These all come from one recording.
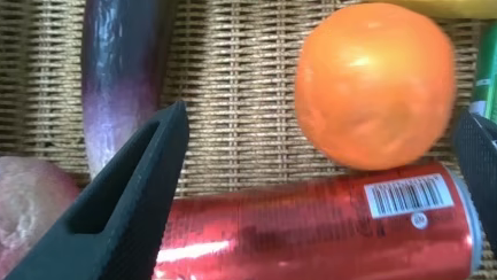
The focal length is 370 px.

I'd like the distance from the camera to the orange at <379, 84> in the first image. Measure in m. about 0.149 metres
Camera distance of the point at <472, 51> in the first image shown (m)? about 0.205 metres
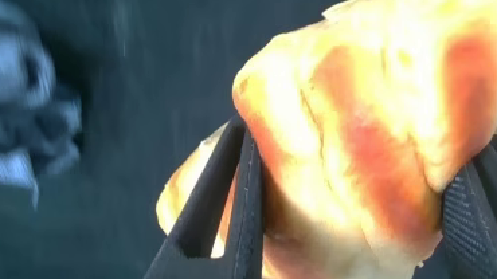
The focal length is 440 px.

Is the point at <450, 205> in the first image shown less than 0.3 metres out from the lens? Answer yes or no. yes
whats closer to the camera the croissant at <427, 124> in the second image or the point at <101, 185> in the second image the croissant at <427, 124> in the second image
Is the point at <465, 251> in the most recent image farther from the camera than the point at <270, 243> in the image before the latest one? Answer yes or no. no
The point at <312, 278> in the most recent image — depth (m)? about 0.110 metres
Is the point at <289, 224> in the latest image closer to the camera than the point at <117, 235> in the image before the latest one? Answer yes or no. no
